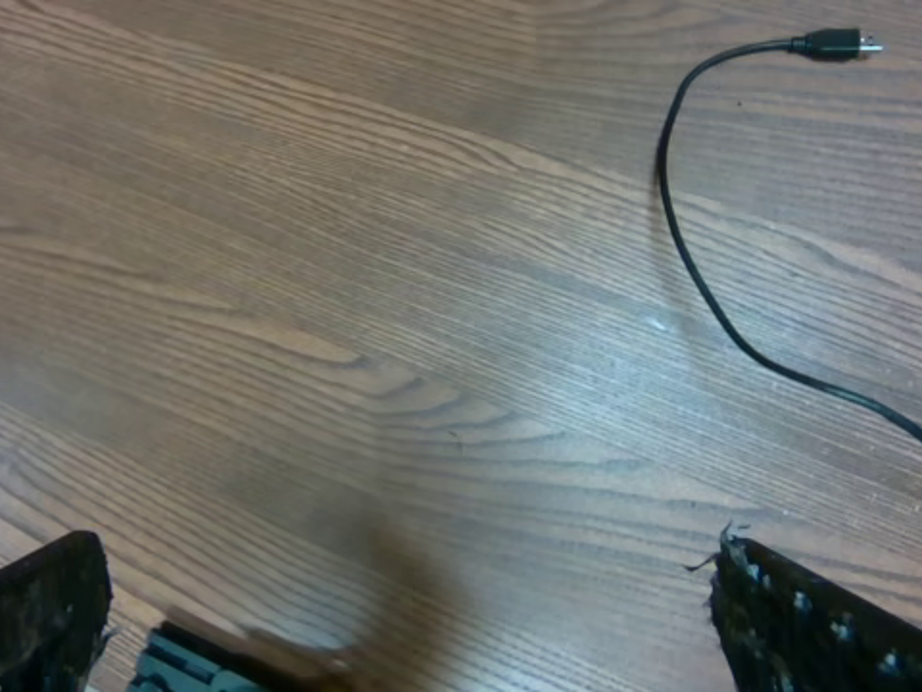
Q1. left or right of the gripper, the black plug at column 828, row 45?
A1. From what I can see, right.

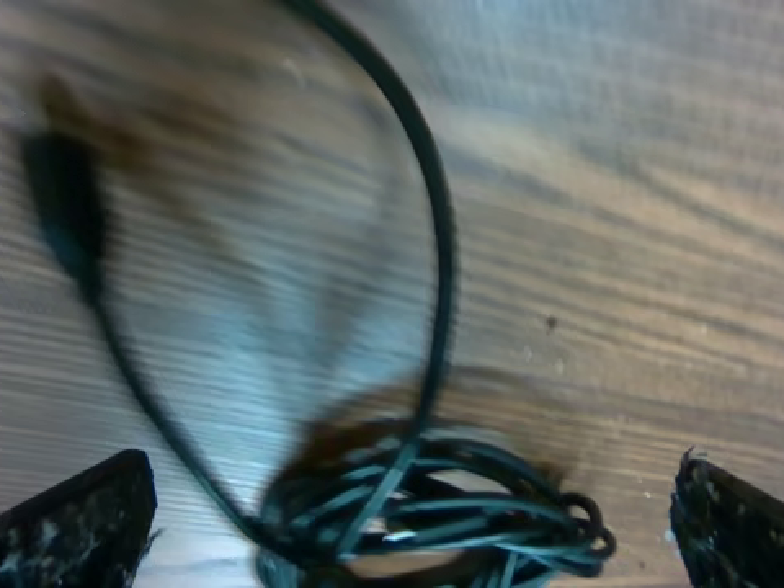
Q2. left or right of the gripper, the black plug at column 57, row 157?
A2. From what I can see, left.

